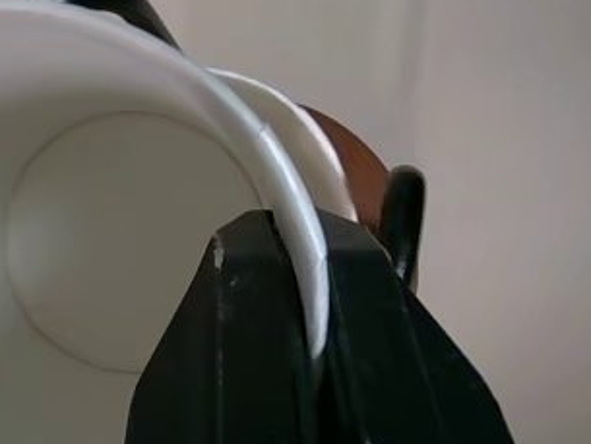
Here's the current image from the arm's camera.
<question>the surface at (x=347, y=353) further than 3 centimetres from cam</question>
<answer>yep</answer>
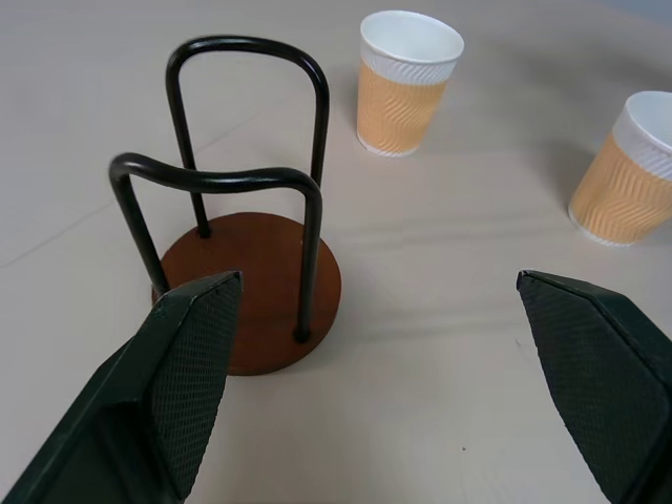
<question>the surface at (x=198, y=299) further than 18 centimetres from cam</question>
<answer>nope</answer>
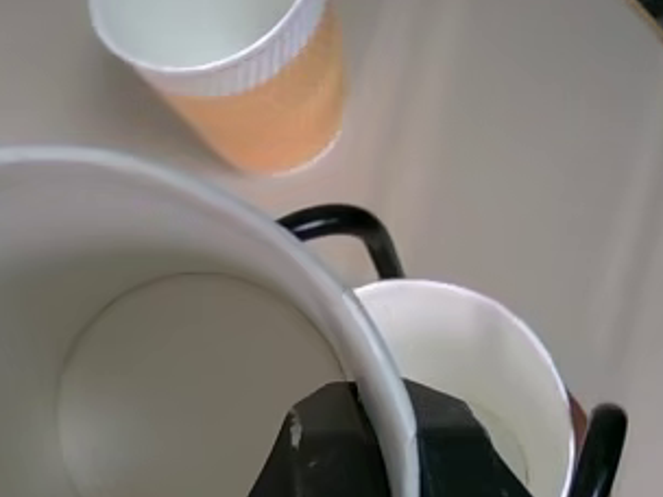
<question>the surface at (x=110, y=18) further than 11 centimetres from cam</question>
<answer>yep</answer>
